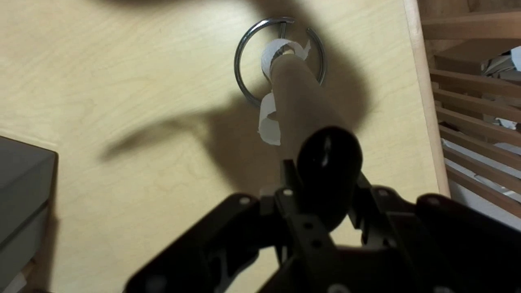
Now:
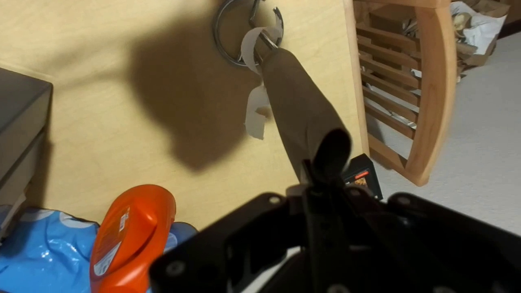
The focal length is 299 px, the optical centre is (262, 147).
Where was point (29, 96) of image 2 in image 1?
[20, 171]
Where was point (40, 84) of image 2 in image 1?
[42, 154]
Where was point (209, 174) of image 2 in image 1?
hidden
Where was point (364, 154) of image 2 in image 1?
hidden
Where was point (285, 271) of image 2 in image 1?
on the gripper
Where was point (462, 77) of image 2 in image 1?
out of view
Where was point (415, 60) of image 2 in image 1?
out of view
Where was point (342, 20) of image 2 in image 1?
[411, 63]
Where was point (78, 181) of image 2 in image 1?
[86, 262]
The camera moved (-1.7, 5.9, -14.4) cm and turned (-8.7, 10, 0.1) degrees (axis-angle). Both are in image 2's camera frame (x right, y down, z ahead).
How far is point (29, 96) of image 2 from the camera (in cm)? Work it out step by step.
Same point in image 1: (20, 171)
Lens distortion: small
Corrected for the turn = (20, 171) rotated by (8.7, -10, -0.1) degrees = (-81, 126)
Disparity in x = -81 - 29 = -110 px
Pixels from centre = -81 - 262 = -343 px
Depth = (focal length * move right - pixels from centre * move ahead) / disparity = (299 * (-1.7) - (-343) * (-14.4)) / (-110) = (-508.3 - 4939.2) / (-110) = -5447.5 / (-110) = 49.5 cm
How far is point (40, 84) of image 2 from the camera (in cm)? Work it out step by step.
Same point in image 1: (42, 154)
Lens distortion: small
Corrected for the turn = (42, 154) rotated by (8.7, -10, -0.1) degrees = (-54, 106)
Disparity in x = -54 - 40 = -94 px
Pixels from centre = -54 - 262 = -316 px
Depth = (focal length * move right - pixels from centre * move ahead) / disparity = (299 * (-1.7) - (-316) * (-14.4)) / (-94) = (-508.3 - 4550.4) / (-94) = -5058.7 / (-94) = 53.8 cm
